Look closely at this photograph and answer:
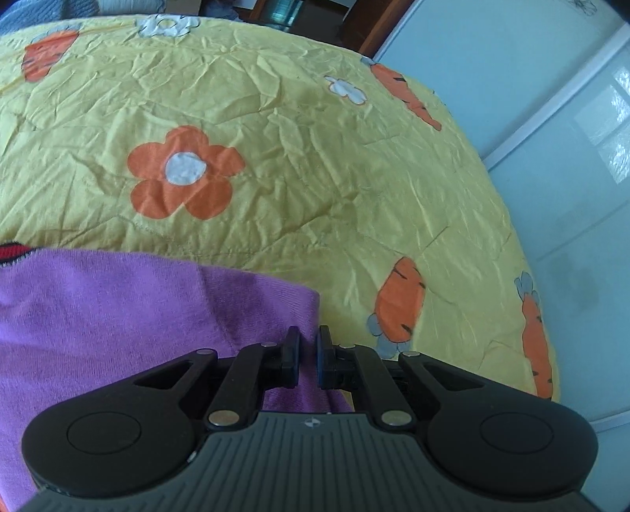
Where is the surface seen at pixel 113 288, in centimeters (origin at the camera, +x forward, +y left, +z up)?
(14.2, 11.5, -1.4)

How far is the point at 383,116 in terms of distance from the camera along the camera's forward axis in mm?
362

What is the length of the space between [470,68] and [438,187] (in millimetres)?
701

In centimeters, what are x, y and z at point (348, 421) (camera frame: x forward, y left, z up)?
(6.1, -0.8, -3.6)

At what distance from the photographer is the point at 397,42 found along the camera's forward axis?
92.7 centimetres

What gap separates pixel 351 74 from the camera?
0.392 meters

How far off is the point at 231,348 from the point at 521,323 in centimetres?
35.2

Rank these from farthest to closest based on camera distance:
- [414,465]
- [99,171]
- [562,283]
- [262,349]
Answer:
1. [562,283]
2. [99,171]
3. [262,349]
4. [414,465]

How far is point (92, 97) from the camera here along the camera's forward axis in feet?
0.628

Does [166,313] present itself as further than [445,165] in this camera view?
No

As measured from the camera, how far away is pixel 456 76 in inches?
28.57

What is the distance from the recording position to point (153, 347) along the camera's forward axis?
0.459 ft

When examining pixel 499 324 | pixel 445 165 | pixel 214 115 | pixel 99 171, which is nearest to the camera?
pixel 99 171

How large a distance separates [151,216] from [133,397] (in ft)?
0.484

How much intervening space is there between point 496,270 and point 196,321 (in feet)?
1.118

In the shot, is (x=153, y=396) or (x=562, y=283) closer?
(x=153, y=396)

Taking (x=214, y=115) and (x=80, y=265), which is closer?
(x=80, y=265)

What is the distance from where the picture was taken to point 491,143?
659mm

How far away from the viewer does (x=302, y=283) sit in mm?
203

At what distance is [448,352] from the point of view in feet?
0.757

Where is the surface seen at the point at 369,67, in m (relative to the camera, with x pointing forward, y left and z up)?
(0.440, -0.103, 0.356)

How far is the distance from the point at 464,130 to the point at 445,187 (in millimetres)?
577

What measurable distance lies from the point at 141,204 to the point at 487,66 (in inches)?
37.39
